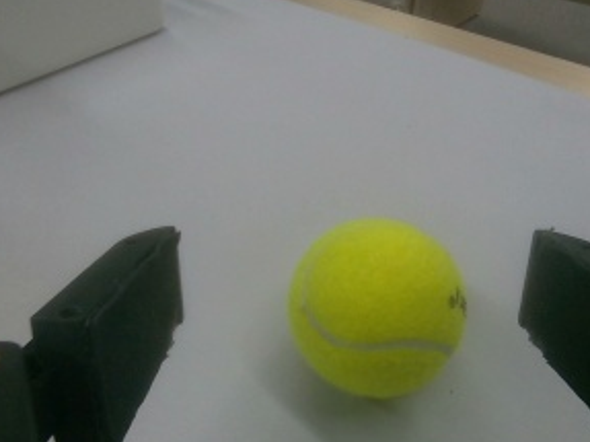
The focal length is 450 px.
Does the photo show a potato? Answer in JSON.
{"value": false}
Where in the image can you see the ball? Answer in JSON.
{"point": [379, 309]}
